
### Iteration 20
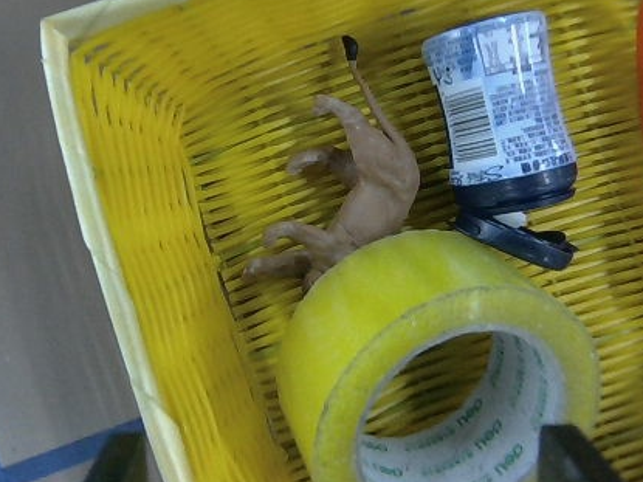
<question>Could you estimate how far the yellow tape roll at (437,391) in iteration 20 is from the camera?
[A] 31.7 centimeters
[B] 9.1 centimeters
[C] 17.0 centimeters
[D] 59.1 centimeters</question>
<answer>[A]</answer>

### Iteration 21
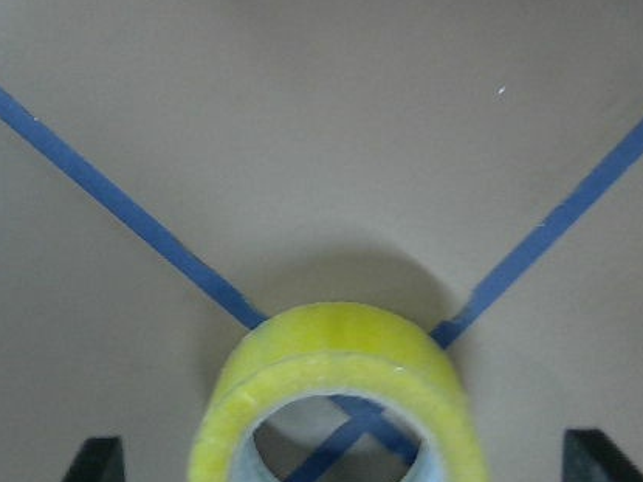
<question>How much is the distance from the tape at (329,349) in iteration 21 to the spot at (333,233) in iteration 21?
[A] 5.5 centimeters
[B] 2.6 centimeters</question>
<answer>[A]</answer>
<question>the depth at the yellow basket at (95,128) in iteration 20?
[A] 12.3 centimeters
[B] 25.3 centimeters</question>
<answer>[B]</answer>
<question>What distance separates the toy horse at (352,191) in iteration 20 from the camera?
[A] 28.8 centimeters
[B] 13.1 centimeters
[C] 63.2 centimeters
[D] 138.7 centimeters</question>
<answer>[A]</answer>
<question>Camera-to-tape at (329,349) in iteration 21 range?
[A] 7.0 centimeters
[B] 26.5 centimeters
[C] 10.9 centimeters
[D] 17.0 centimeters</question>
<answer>[B]</answer>
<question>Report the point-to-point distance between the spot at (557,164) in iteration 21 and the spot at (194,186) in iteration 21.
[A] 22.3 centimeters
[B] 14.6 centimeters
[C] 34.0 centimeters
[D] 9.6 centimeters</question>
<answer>[B]</answer>
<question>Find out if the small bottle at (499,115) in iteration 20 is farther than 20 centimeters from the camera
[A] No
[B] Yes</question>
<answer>[B]</answer>
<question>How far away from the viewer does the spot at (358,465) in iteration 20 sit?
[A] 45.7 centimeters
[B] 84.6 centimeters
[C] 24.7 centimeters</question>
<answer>[C]</answer>
